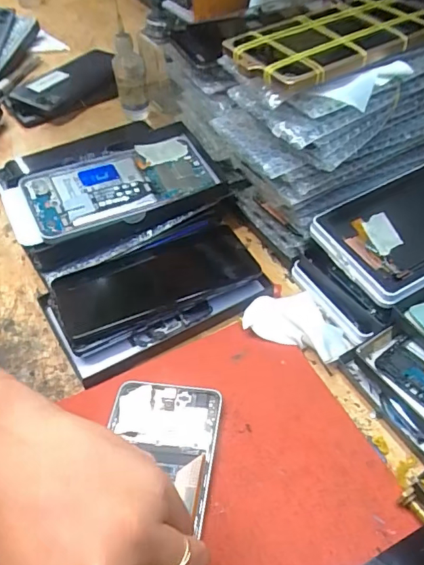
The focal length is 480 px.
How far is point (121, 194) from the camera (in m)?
0.423
